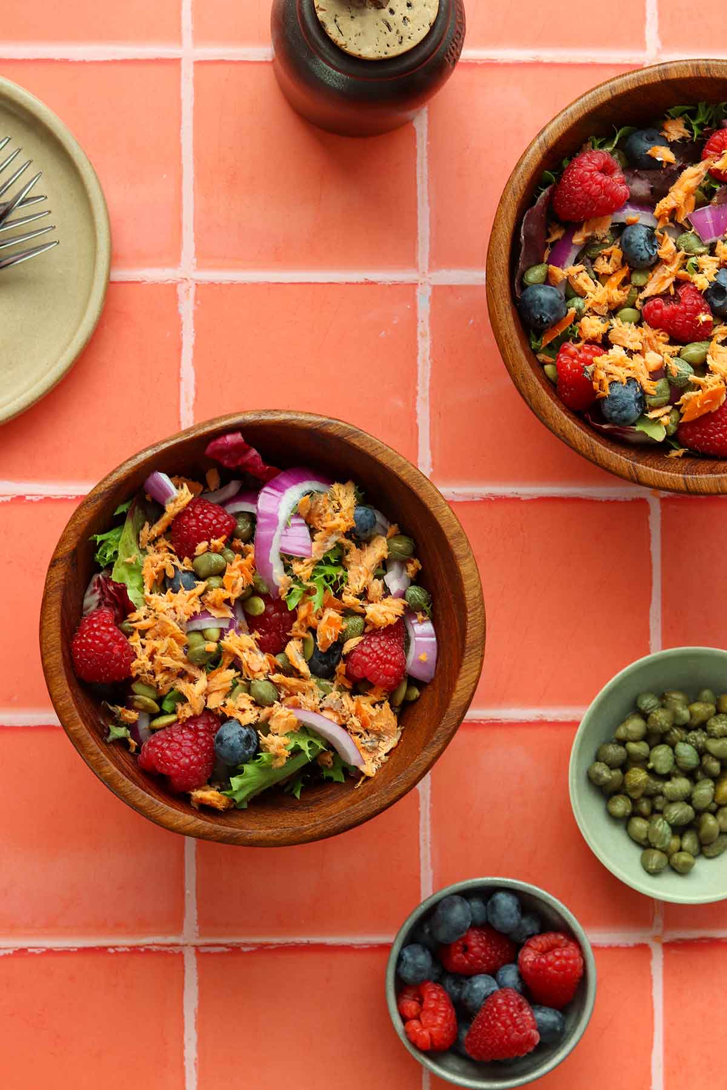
<question>Looking at this photo, what's the depth of the sliced onion ring at (278, 518)?</question>
<answer>24.1 inches</answer>
<question>need width of the raspberry at (590, 188)</question>
<answer>0.9 inches</answer>
<question>Does the width of the wooden salad bowl at (417, 719) exceed 4 inches? Yes or no?</question>
<answer>yes</answer>
